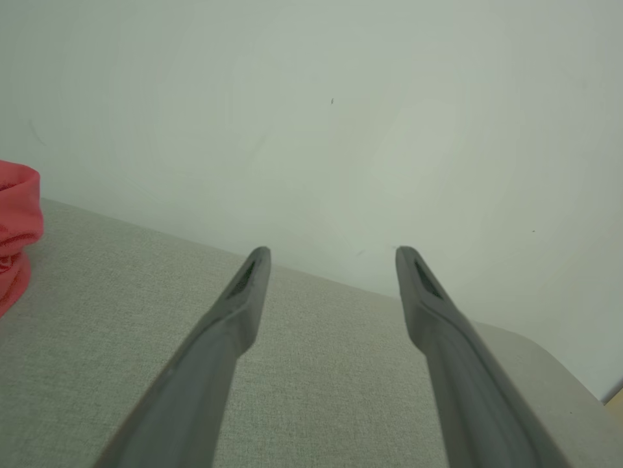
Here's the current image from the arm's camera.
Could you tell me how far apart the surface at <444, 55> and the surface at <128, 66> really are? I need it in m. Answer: 0.501 m.
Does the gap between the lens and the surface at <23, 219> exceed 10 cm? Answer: Yes.
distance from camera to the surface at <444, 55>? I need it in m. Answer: 0.517 m.
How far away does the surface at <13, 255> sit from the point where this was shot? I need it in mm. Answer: 227 mm.
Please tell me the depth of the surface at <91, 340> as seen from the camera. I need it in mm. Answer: 229 mm.
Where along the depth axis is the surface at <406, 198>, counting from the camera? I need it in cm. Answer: 61.3 cm.
